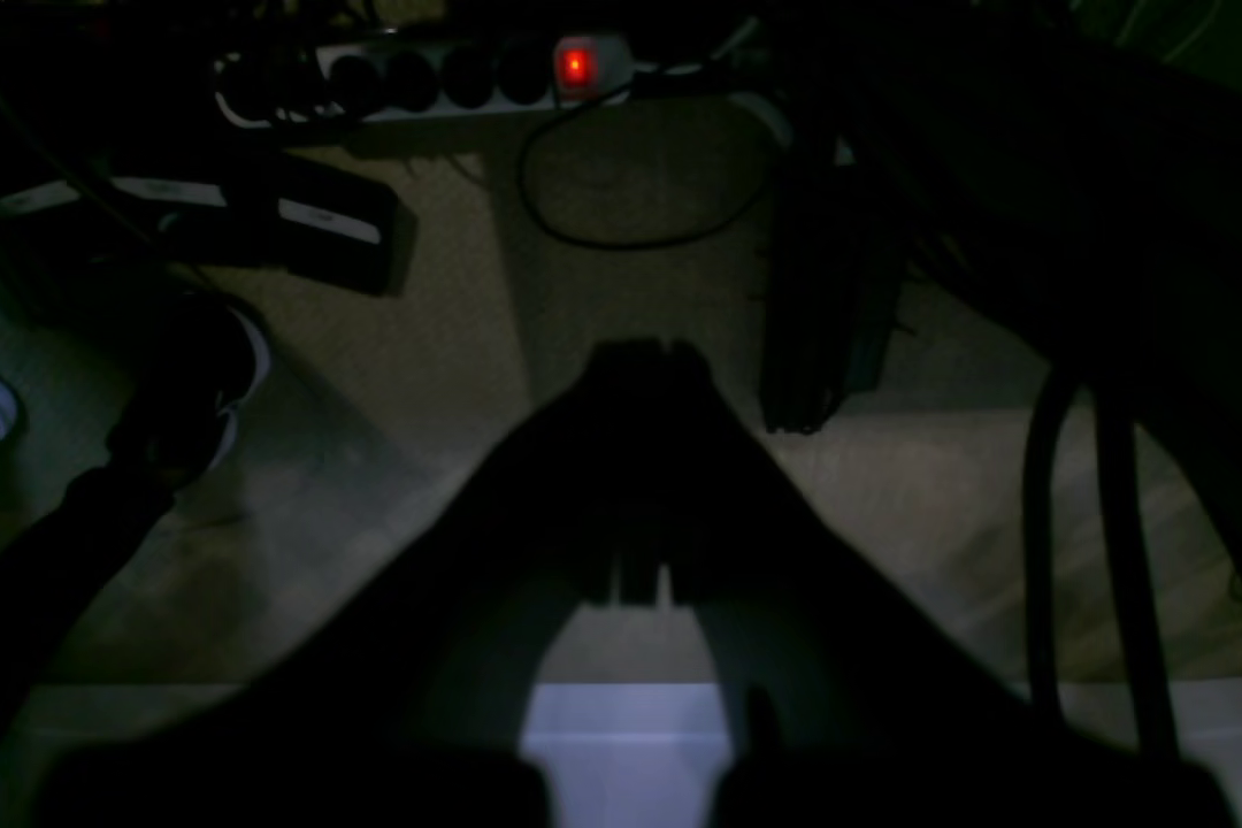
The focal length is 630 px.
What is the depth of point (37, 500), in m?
0.887
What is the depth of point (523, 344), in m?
0.684
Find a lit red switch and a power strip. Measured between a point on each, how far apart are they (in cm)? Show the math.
Lit red switch: pixel (576, 67), depth ~ 43.7 cm
Power strip: pixel (423, 79), depth ~ 44.2 cm
Gap in the image plane ~ 10.9 cm
Depth gap = 44.2 - 43.7 = 0.5 cm
Straight-line distance = sqrt(gap in the image plane**2 + depth gap**2) = sqrt(10.9**2 + 0.5**2) = 10.9 cm
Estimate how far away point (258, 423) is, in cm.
79.0
